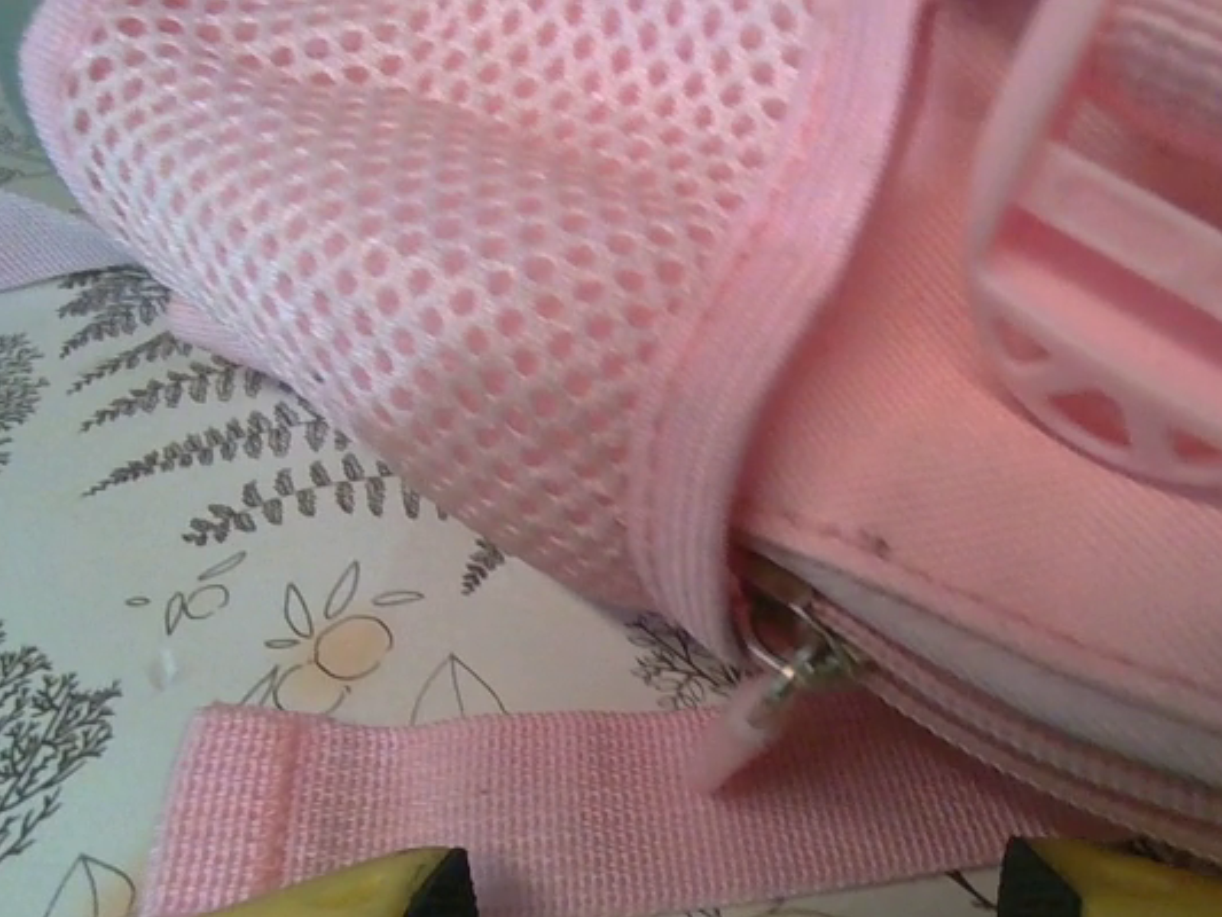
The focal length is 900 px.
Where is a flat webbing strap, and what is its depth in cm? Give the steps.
Pixel: (560, 808)
Edge pixels: (167, 821), (1063, 808)
Size in pixels = sqrt((1063 - 167)^2 + (821 - 808)^2) = 896 px
Real size ≈ 10.4 cm
Depth = focal length * real size / size in pixels = 900 * 10.4 / 896 = 10.4 cm
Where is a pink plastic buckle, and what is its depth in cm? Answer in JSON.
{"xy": [1202, 294], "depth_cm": 5.9}
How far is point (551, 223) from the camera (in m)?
0.073
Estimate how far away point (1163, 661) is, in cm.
6.7
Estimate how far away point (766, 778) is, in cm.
10.7
